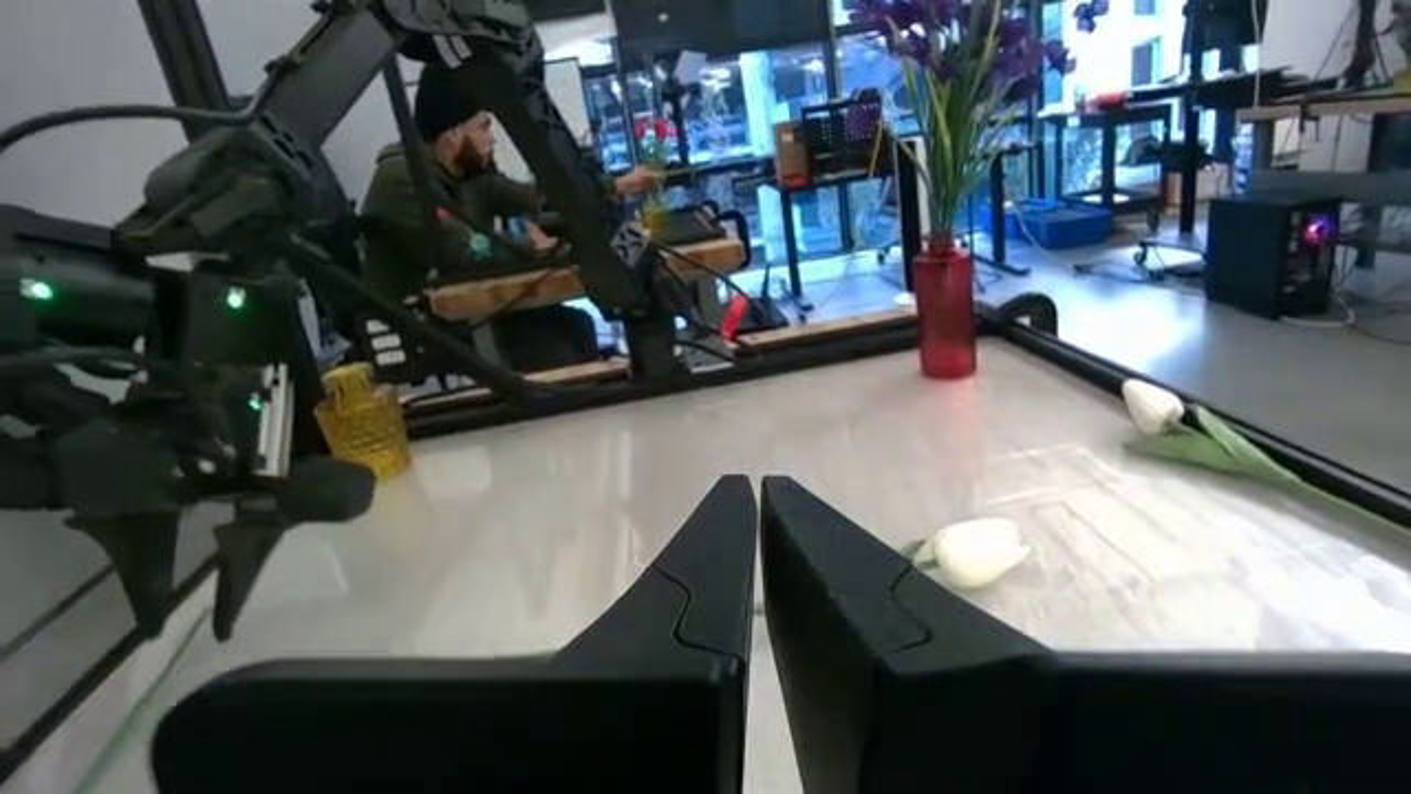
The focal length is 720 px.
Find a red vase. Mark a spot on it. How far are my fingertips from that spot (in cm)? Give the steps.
Where the fingertips would meet: pixel (775, 515), depth ≈ 10.9 cm
Red vase: pixel (942, 265), depth ≈ 64.5 cm
Ahead = object depth - fingertip depth = 64.5 - 10.9 = 53.6 cm
Right of the fingertips ≈ 20.4 cm
Down from the fingertips ≈ -13.3 cm
Straight-line distance = √(ahead² + right² + down²) = √(53.6² + 20.4² + (-13.3)²) = 58.9 cm
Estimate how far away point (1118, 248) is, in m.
4.562
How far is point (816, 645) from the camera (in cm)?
7.6
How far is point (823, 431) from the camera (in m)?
0.613
